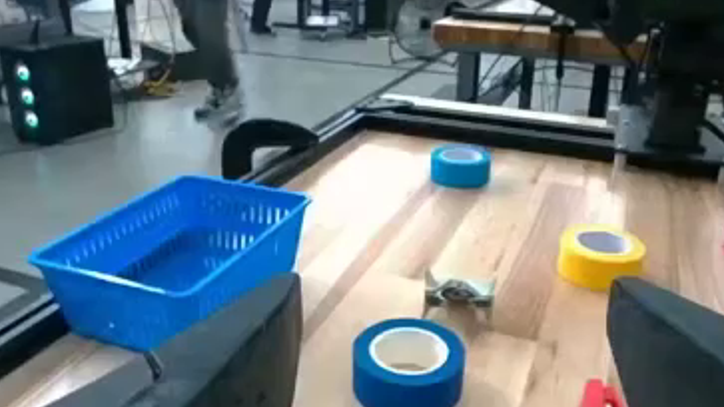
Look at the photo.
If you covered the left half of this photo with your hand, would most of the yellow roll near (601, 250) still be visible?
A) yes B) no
A) yes
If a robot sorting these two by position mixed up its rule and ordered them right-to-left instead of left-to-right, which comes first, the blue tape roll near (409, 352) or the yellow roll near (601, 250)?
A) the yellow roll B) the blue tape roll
A) the yellow roll
